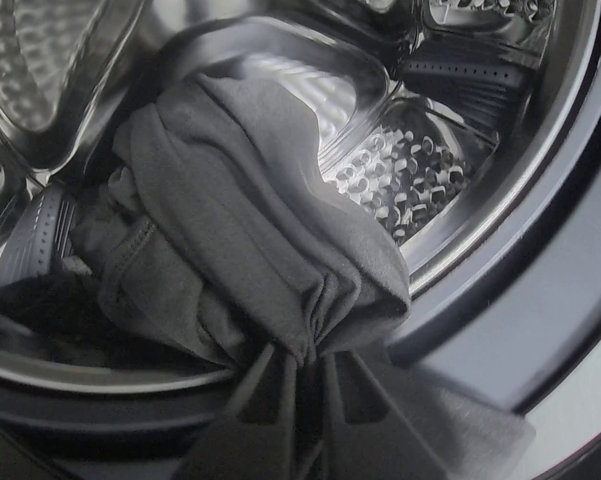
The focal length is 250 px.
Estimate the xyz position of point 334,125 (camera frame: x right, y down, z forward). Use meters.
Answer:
(0.043, -0.144, 0.295)

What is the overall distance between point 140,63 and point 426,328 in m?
0.261

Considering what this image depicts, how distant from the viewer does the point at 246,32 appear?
0.160 meters

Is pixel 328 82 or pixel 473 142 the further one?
pixel 328 82

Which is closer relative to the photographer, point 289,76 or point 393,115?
point 289,76

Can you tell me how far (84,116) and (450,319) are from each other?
0.305m

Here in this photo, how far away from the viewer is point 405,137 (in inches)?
10.47

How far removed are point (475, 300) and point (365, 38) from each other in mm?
275

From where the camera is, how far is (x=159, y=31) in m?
0.135

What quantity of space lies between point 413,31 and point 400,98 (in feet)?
0.295

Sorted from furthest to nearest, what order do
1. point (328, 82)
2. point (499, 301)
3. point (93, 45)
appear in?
point (328, 82), point (93, 45), point (499, 301)

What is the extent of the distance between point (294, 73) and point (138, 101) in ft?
0.495

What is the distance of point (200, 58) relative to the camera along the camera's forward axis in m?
0.161

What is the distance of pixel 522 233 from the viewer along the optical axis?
99 mm

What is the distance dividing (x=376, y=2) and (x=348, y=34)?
0.199 feet

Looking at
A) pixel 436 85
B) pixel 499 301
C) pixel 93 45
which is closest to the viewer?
pixel 499 301

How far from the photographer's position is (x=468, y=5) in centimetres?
15.5

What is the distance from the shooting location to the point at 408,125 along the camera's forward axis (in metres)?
0.265

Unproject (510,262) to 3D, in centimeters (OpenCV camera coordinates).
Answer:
(10.1, 1.5, 10.1)

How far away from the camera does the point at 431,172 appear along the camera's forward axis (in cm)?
23.9

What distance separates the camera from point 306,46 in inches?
7.75

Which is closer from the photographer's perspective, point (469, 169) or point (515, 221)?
point (515, 221)

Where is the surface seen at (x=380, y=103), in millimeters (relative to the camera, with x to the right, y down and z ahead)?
(106, -177, 290)
